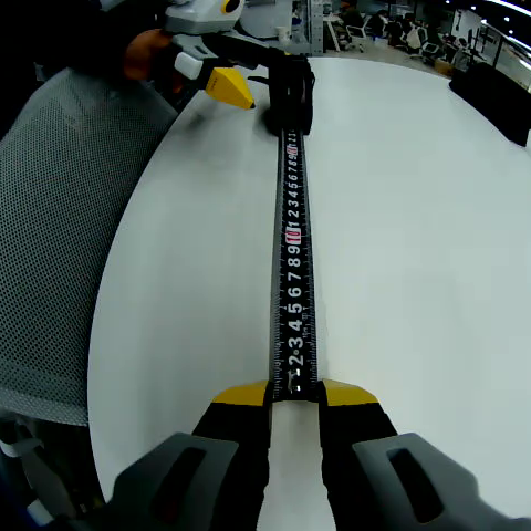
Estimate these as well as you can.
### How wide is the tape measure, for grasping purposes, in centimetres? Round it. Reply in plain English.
From the image, the width of the tape measure is estimated at 2cm.

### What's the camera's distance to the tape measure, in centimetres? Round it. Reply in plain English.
The camera sees the tape measure at a depth of 12cm.

